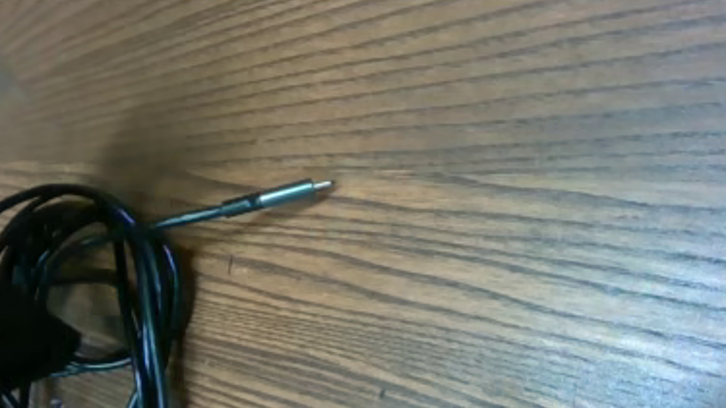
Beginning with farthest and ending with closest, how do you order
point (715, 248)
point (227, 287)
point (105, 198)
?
point (105, 198)
point (227, 287)
point (715, 248)

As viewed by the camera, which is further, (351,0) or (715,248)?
(351,0)

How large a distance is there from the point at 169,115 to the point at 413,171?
0.452 feet

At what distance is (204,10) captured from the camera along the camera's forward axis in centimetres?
30.8

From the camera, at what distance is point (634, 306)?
7.23 inches

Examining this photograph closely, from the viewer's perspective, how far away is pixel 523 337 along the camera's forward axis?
196 mm

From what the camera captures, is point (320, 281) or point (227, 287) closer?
point (320, 281)

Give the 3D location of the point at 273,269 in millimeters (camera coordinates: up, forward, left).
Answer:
(-26, 248, 36)

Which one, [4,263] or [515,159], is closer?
[515,159]

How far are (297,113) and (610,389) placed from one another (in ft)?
0.51

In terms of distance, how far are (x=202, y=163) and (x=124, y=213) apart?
0.04 meters

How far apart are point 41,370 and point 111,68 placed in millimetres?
173

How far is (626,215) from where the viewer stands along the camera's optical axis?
19.1 cm

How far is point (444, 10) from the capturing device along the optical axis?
24.0 cm

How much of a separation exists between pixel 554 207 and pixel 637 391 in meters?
0.06

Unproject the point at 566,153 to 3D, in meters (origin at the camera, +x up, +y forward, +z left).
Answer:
(0.016, 0.204, -0.063)

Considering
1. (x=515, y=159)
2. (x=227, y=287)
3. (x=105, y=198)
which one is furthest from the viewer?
(x=105, y=198)

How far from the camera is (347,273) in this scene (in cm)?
23.1

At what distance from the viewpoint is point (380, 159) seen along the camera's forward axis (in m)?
0.24

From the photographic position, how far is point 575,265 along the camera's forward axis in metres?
0.19

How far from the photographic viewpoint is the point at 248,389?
24.0 cm

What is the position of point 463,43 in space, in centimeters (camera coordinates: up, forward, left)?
(5.7, 23.2, -3.5)

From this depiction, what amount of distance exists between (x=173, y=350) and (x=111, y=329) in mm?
43
